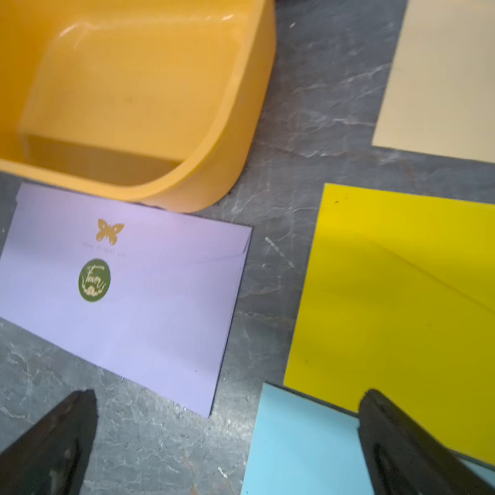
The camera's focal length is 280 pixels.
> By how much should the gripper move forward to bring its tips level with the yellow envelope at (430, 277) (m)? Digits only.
0.057
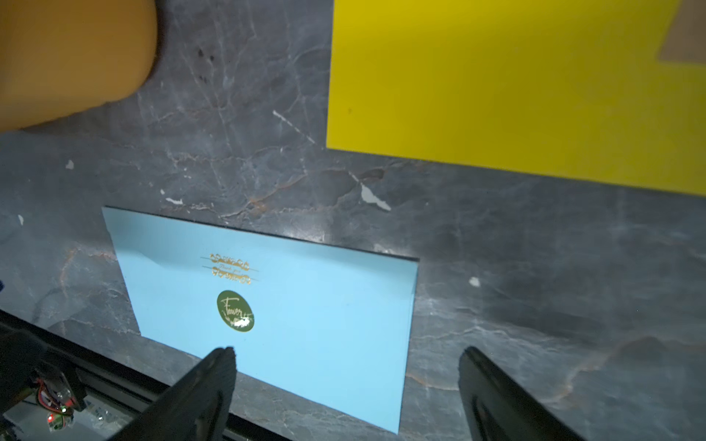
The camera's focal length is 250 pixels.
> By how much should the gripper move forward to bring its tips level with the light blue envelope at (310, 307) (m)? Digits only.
0.044
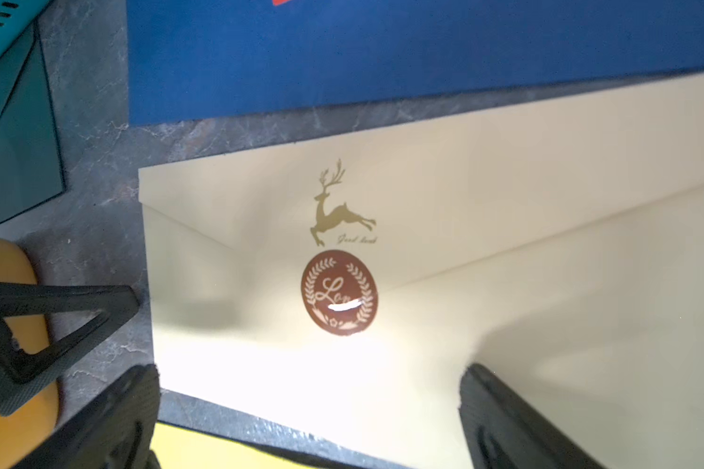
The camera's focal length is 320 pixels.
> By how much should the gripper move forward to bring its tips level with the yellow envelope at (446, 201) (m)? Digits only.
0.027
